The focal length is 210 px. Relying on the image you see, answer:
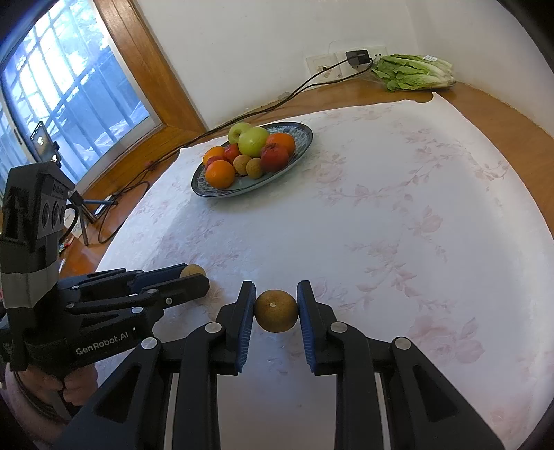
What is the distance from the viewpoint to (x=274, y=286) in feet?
0.504

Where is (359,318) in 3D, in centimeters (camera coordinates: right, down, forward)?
(5.0, 5.3, 11.7)

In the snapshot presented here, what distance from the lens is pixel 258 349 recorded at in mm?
126

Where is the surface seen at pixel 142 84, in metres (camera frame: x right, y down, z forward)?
(-0.364, -0.399, 0.383)

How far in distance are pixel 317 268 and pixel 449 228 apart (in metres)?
0.110

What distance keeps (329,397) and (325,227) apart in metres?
0.126

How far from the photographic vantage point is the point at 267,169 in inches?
8.71

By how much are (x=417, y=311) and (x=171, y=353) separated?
132 millimetres

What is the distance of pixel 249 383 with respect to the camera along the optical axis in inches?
4.40

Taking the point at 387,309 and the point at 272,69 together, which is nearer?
the point at 387,309

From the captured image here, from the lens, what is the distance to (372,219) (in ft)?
0.525

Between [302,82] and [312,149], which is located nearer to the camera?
[312,149]

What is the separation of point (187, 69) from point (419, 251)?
2.029 feet

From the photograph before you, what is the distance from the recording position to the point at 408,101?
27.8 cm

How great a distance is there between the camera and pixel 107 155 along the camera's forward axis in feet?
1.873

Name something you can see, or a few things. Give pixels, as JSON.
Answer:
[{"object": "blue patterned plate", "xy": [221, 192]}, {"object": "tripod", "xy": [43, 142]}, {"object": "window", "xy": [52, 103]}]

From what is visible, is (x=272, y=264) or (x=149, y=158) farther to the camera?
(x=149, y=158)

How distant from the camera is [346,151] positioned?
232 millimetres
